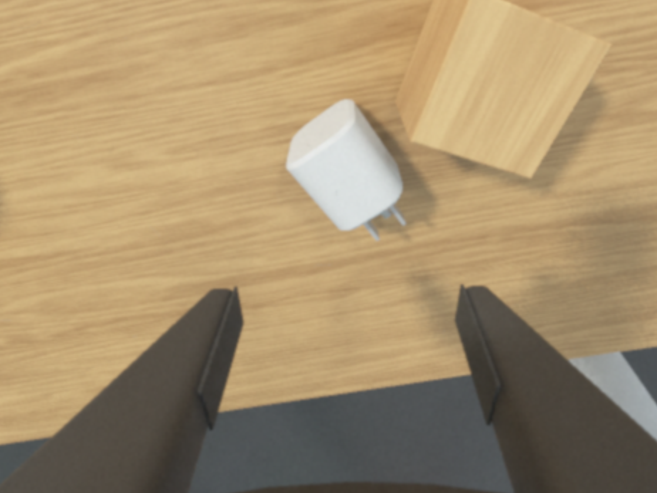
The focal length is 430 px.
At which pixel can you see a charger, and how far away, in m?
[346, 168], 0.149 m

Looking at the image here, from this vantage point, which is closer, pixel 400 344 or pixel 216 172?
pixel 216 172

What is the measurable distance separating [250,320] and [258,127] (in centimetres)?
11.0

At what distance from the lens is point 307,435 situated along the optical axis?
53.70 inches

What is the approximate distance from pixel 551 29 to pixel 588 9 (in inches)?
2.15

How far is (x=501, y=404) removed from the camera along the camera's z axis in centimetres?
7.5

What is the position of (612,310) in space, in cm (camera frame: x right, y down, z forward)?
(16.0, 3.6, 23.5)

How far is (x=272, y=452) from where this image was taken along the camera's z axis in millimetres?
1418

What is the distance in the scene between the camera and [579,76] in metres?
0.123

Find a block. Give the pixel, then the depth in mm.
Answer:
[494, 80], 124 mm

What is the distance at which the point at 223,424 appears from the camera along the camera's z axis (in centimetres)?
133.0

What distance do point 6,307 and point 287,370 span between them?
0.152m

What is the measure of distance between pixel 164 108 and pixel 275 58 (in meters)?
0.049

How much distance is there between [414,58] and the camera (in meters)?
0.157

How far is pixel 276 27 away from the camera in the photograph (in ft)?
0.519

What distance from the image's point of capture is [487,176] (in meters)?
0.190

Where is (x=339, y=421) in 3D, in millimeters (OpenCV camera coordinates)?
(35, 531, 1321)
